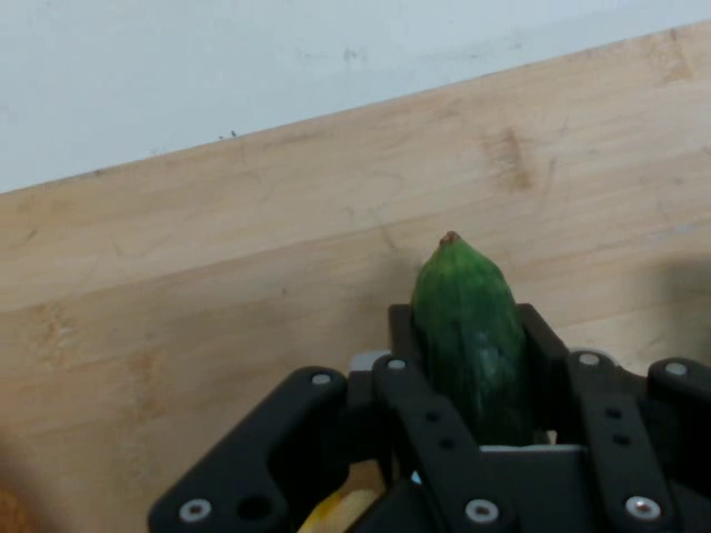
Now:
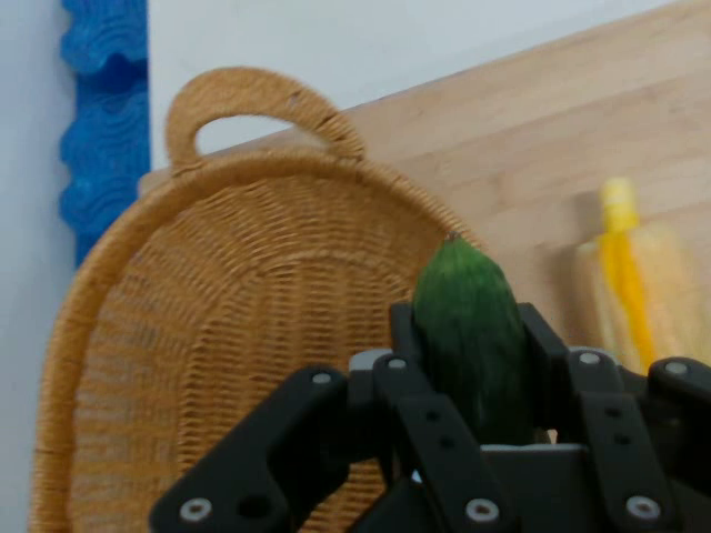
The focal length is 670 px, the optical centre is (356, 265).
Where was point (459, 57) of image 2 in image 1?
[113, 140]
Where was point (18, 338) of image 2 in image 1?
out of view
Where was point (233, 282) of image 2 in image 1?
out of view
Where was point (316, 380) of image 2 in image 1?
on the gripper
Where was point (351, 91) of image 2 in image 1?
out of view
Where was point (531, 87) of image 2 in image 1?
[208, 208]
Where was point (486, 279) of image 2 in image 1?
moved
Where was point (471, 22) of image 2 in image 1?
[135, 87]
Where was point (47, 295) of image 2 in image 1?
out of view
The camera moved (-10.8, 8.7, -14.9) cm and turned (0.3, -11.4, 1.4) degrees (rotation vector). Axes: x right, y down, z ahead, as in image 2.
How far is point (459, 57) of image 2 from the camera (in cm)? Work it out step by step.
Match in image 1: (113, 140)
Lens distortion: small
Corrected for the turn = (113, 140) rotated by (-0.3, 11.4, -1.4) degrees = (253, 154)
Shift in x = 253 − 459 = -206 px
Pixels from centre = 253 − 356 = -103 px
Depth = (focal length × move right − pixels from centre × move ahead) / shift = (670 × (-10.8) − (-103) × (-14.9)) / (-206) = (-7236 − 1534.7) / (-206) = -8770.7 / (-206) = 42.6 cm
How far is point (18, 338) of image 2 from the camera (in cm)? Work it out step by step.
Match in image 1: out of view, so can't triangulate
Depth ≈ 55.1 cm
